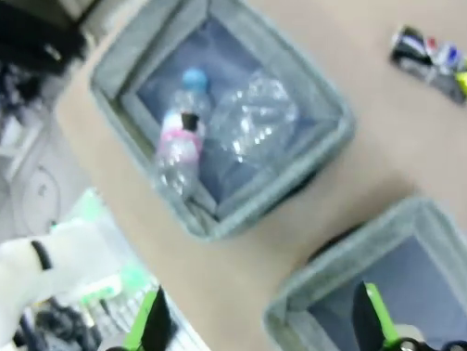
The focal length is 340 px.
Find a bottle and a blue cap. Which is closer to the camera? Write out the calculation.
Bottle: at (188, 114), depth ≈ 36.5 cm
Blue cap: at (194, 80), depth ≈ 40.6 cm
Comparison: 36.5 < 40.6
Answer: bottle
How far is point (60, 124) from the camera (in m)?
0.532
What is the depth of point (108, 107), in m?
0.415
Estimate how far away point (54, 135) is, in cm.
171.6
